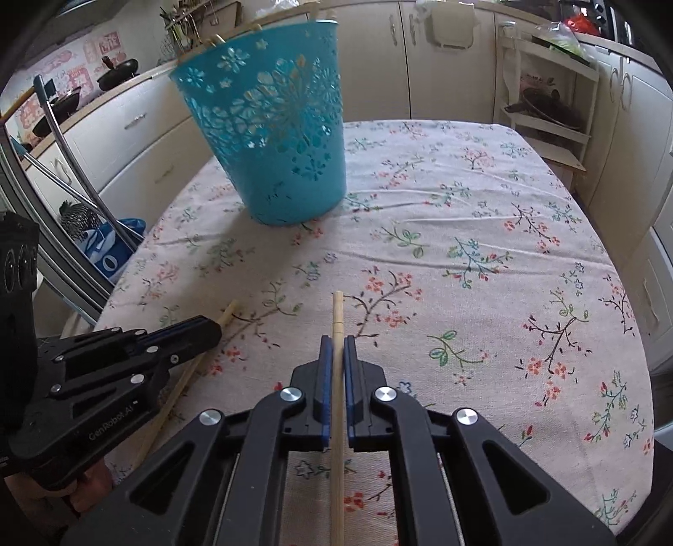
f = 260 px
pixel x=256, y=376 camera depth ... 14.1 centimeters
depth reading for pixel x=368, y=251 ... 18.6 centimeters
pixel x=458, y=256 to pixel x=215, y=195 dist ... 27.5 centimeters
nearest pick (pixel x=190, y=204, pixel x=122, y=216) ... Pixel x=190, y=204
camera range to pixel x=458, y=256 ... 16.9 centimeters
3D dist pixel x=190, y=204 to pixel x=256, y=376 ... 25.1 centimeters
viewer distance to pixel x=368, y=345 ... 14.3 centimeters
